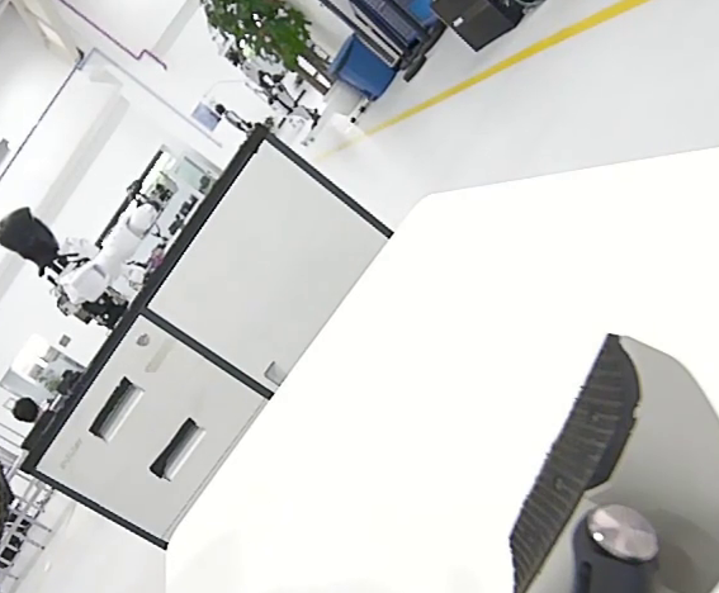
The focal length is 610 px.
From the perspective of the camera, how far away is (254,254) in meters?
1.020

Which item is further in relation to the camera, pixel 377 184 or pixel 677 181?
pixel 377 184

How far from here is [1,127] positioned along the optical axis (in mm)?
5111

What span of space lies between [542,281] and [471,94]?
135.38 inches

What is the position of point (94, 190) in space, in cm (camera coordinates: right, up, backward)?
(-234.4, 94.5, -524.1)

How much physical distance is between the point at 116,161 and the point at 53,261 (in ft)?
11.596

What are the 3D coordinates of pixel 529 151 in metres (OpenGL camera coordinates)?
(0.664, 0.583, -2.529)

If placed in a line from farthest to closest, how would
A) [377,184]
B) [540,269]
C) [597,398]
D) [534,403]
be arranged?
[377,184] → [540,269] → [534,403] → [597,398]

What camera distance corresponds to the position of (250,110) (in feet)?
18.188

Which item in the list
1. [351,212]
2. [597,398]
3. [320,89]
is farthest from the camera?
[320,89]

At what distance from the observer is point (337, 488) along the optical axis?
0.515 meters

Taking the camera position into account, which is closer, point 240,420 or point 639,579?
point 639,579

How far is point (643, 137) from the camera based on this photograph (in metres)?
1.872

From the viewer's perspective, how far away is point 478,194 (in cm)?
71.0

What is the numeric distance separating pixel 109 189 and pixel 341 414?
5.269 m

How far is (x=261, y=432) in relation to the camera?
30.10 inches

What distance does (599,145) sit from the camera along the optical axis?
2.071 meters

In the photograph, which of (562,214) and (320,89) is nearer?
(562,214)

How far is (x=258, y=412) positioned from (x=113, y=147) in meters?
4.886

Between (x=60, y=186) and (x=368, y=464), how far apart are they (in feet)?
17.901

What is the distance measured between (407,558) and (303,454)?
25.7 cm

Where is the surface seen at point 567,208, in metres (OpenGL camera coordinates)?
(0.168, 0.073, -0.519)

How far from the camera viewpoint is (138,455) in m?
1.026
